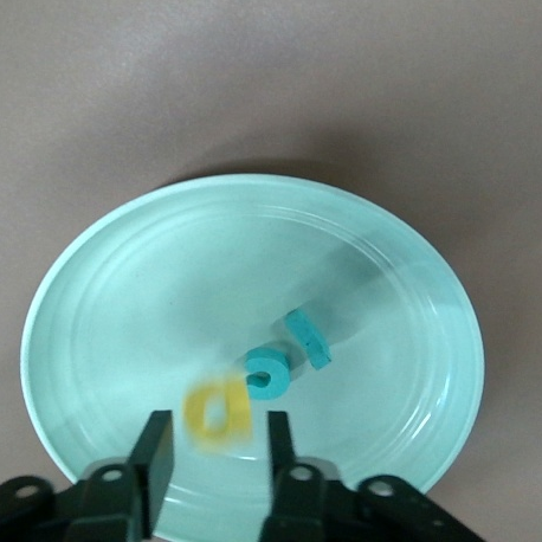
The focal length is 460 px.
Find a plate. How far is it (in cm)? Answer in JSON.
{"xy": [185, 281], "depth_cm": 19.7}
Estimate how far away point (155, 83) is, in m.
0.17
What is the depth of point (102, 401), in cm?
21.7
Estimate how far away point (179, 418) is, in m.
0.22
